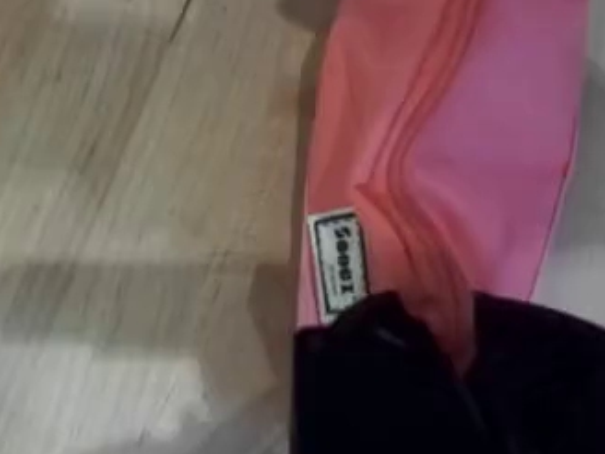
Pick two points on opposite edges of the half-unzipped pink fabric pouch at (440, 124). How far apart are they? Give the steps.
True size ≈ 8.3 cm
Endpoints: (318, 105), (573, 146)
Size in pixels = sqrt((573 - 318)^2 + (146 - 105)^2) = 258 px
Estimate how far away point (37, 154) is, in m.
0.25
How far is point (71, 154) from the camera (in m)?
0.25
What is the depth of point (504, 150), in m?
0.20
